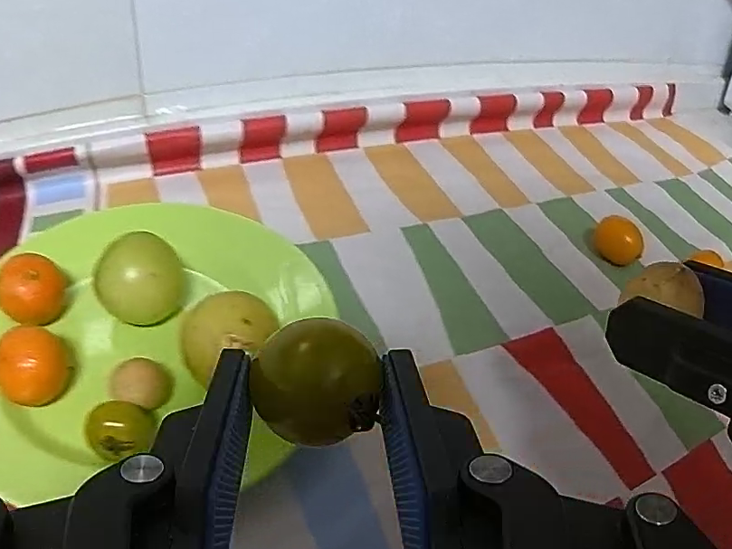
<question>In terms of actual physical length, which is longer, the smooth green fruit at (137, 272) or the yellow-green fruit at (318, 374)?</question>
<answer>the smooth green fruit</answer>
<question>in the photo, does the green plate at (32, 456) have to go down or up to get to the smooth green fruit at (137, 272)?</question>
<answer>up</answer>
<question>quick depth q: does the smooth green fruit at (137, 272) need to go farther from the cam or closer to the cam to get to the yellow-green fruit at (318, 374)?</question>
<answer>closer</answer>
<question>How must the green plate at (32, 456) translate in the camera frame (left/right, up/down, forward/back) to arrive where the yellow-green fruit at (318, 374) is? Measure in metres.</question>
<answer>0.131 meters to the right; 0.076 meters up; 0.108 meters back</answer>
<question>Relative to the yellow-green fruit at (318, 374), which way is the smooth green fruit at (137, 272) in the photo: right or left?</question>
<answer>left</answer>
